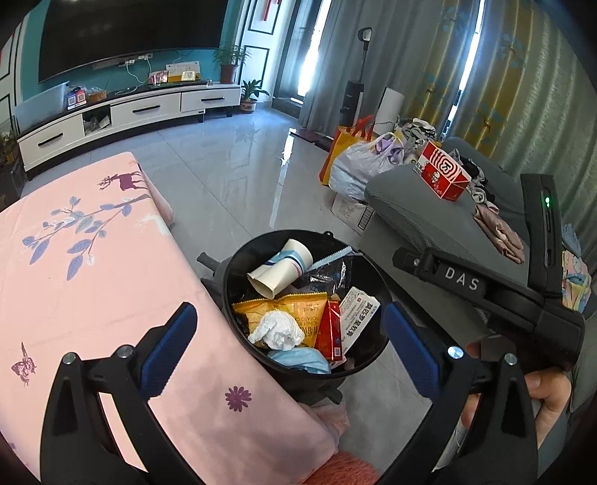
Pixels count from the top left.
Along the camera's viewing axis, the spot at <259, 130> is 184 cm out.
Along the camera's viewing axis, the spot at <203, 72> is 163 cm out.
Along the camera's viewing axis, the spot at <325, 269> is 34 cm out.
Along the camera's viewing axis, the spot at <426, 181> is 69 cm out.
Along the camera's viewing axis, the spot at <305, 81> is 229 cm out.
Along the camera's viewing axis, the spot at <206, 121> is 181 cm out.
